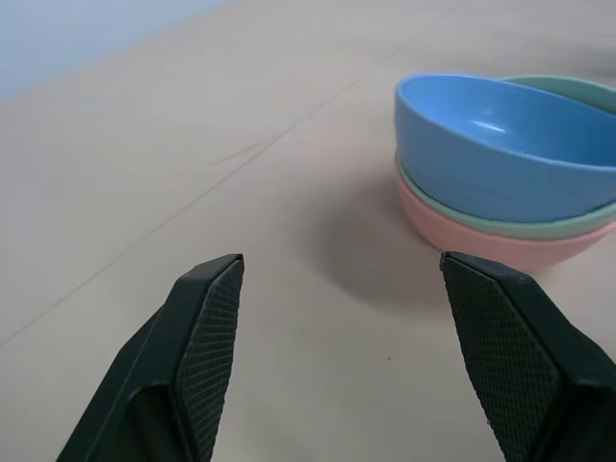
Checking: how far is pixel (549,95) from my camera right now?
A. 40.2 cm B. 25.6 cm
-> B.
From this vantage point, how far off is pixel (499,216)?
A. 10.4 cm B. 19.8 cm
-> B.
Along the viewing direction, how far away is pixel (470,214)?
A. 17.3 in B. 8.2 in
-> B.
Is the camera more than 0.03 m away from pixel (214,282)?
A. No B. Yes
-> B.
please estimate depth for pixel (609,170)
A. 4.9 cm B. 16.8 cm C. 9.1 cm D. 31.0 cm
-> B.
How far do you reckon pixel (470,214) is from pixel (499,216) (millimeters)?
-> 15 mm
